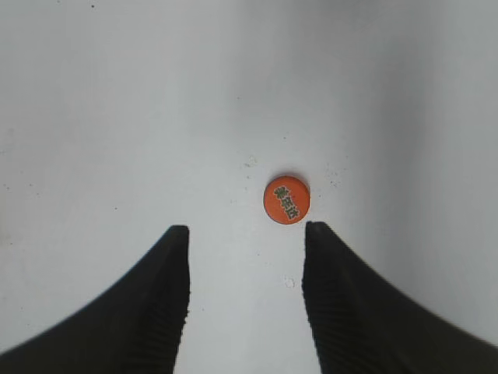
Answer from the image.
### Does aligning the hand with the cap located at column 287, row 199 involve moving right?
yes

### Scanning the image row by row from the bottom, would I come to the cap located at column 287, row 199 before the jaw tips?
no

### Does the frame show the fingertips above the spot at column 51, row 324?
yes

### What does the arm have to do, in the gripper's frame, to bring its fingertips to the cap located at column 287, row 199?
right by 1.0 inches, down by 1.5 inches, forward by 4.3 inches

